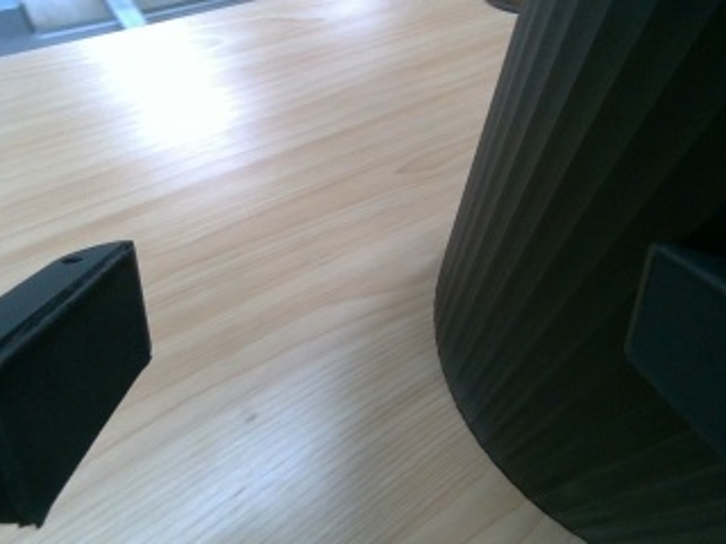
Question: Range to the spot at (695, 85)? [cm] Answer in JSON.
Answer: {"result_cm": 7.6}

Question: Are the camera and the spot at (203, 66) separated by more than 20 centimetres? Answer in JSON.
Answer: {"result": true}

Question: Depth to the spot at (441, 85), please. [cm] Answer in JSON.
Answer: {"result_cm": 34.5}

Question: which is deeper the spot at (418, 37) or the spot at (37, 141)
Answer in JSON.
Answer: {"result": "spot at (418, 37)"}

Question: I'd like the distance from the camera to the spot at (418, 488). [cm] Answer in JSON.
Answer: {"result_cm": 18.8}

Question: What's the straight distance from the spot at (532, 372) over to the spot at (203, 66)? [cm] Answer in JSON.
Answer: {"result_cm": 29.2}

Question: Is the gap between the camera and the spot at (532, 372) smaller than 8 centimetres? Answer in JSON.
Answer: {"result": false}

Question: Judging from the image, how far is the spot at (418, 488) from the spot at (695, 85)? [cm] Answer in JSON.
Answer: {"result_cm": 16.1}

